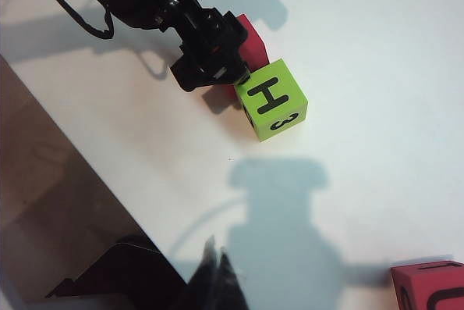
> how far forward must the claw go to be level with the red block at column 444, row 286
9.8 centimetres
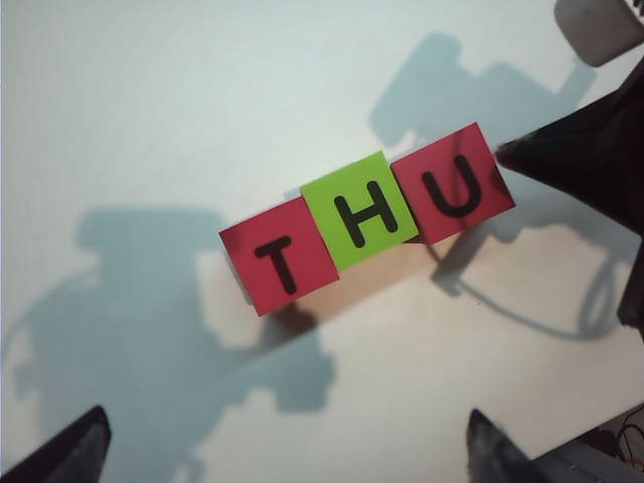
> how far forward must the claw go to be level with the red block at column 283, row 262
14.7 centimetres
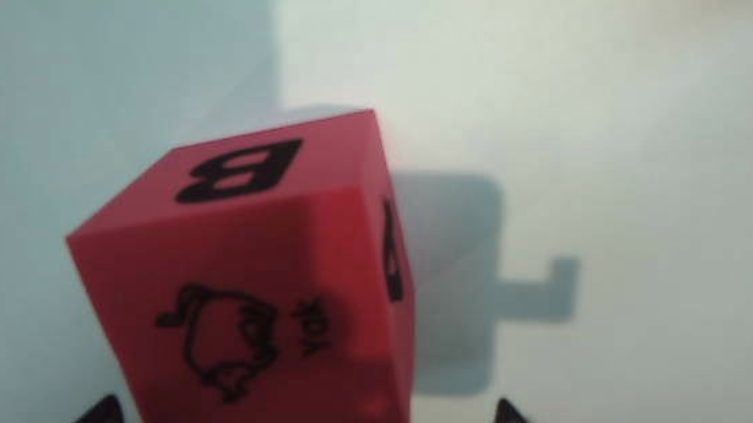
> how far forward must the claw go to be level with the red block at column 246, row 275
1.4 centimetres
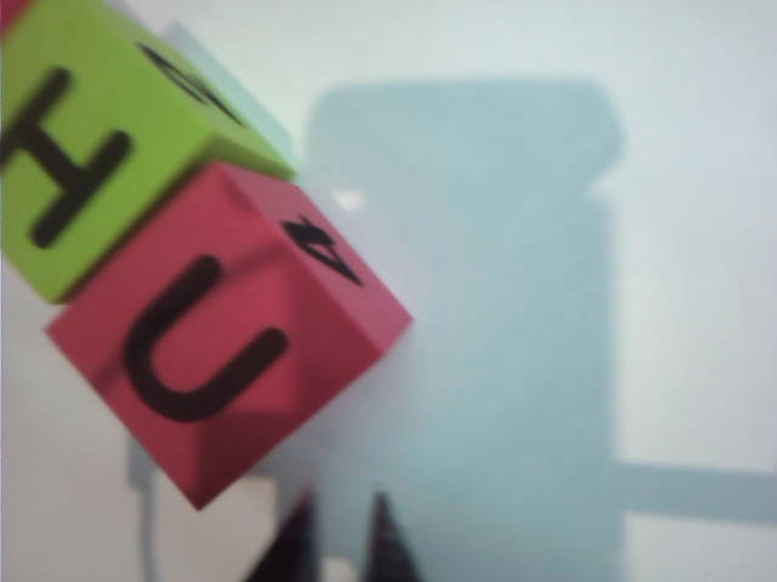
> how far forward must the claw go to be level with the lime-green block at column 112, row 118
5.0 centimetres
